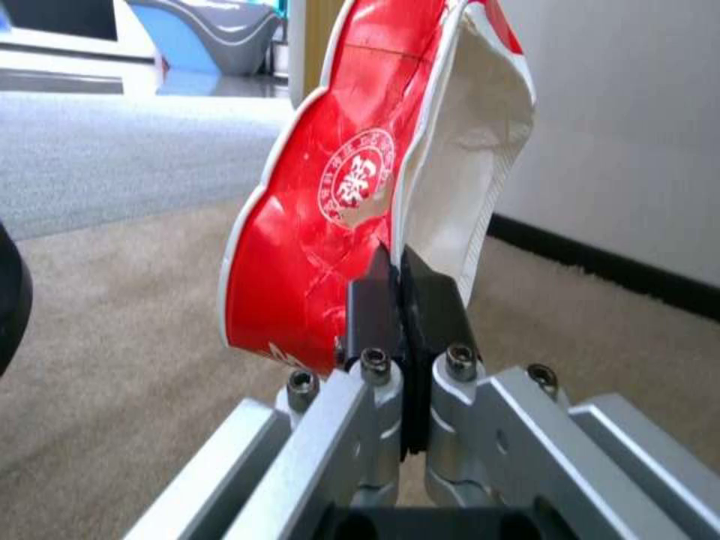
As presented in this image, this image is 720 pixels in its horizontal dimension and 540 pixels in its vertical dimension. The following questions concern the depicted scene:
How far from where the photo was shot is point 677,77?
2.021ft

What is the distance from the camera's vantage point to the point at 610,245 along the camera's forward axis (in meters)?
0.717

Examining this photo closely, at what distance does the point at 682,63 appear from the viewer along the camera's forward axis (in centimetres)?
61.0

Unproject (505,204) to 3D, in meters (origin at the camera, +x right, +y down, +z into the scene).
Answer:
(0.331, -0.112, 0.834)

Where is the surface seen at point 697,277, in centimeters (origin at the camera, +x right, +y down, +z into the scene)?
(60.0, 1.0, 64.0)

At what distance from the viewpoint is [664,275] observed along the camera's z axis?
0.666m

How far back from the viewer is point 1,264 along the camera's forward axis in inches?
8.98

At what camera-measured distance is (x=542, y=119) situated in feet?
2.468

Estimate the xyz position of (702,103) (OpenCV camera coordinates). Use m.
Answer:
(0.570, -0.208, 0.602)

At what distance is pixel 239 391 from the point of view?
396 millimetres

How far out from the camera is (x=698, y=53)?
59.6 cm

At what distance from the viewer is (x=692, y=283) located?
2.110 feet

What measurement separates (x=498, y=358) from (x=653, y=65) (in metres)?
0.510

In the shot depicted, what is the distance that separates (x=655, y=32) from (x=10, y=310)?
0.896 m
